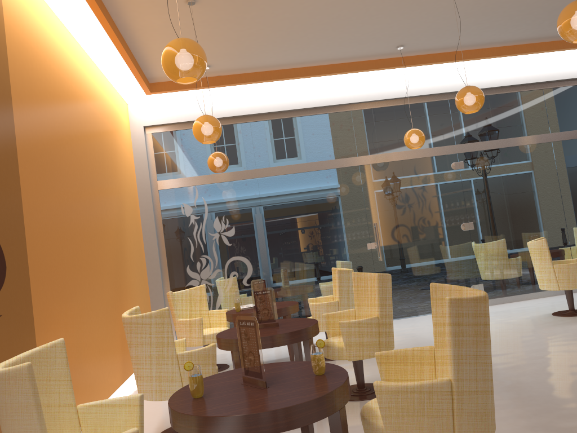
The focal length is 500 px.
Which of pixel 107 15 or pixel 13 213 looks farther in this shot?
pixel 107 15

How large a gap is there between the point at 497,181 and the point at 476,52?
2077mm

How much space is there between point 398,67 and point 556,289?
3.88m

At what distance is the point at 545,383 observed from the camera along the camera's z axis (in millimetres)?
3922

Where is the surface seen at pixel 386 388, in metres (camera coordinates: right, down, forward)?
(0.42, 0.74, 2.16)

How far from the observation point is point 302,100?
7920 mm

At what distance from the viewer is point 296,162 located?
26.0 ft

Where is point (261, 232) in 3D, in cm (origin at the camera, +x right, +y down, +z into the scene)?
(-43, 24, 780)

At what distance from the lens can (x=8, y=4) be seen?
3794 mm

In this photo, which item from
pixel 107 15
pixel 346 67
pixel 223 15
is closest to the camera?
pixel 107 15

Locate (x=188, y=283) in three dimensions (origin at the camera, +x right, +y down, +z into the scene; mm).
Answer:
(-1531, 1022, 7649)

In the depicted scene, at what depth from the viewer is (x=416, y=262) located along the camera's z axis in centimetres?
795

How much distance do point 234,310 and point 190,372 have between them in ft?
12.3

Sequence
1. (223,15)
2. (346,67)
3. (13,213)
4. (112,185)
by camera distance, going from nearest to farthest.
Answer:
(13,213)
(223,15)
(112,185)
(346,67)

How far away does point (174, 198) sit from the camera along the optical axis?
7734 mm

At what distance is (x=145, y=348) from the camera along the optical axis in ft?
11.9

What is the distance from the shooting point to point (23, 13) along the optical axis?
160 inches

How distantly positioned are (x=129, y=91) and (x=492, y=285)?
20.8 ft

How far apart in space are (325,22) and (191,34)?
1.63 meters

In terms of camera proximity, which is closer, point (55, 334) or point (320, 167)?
point (55, 334)

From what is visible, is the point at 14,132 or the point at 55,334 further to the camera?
the point at 55,334

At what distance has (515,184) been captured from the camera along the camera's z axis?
8181 mm

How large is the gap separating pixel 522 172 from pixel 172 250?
18.9 feet
